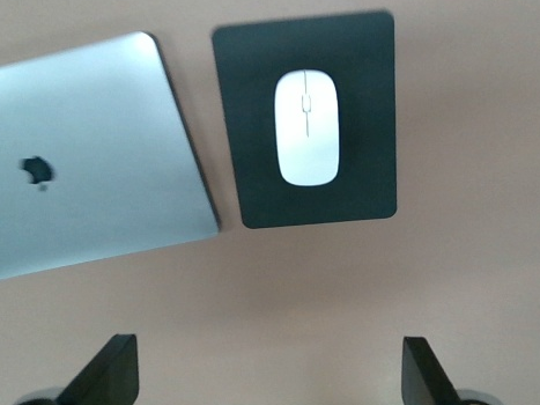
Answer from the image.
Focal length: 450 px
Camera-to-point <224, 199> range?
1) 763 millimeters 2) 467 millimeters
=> 2)
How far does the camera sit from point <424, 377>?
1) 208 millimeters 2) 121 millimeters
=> 2)
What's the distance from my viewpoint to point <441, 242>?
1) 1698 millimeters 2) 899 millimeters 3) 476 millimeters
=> 3)
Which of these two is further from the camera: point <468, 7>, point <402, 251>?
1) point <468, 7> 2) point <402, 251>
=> 2)
